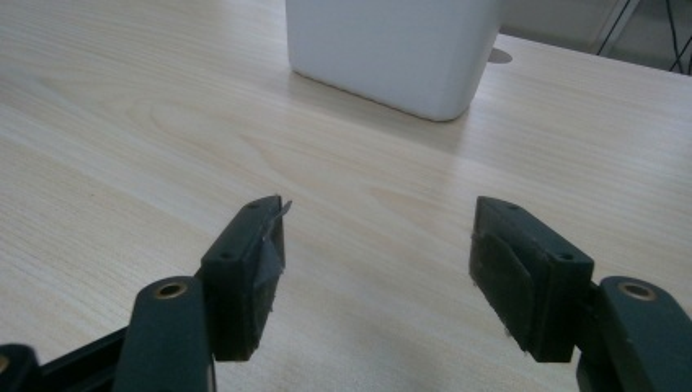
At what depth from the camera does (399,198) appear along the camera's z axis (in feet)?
0.61

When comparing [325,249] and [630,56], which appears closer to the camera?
[325,249]

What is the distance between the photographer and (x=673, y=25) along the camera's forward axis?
1.17 meters

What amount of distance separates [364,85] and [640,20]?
1480 mm

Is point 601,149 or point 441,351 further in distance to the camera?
point 601,149

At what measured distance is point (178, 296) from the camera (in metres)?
0.06

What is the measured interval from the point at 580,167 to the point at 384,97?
0.438 ft

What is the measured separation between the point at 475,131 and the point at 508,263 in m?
0.18

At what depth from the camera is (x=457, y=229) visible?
0.566 ft

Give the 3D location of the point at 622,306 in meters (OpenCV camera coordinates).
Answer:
(0.047, 0.019, 0.060)

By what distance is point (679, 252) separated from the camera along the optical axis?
17.4cm

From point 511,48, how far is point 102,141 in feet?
1.26

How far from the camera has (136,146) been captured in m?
0.20

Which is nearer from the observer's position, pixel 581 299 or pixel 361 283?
pixel 581 299

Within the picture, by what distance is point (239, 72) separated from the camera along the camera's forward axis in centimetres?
27.8

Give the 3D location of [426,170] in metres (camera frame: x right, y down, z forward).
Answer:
(0.047, -0.014, 0.205)

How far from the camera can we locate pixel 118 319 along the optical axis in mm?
126

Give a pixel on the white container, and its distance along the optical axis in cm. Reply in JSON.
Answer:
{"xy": [392, 49], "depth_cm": 22.6}
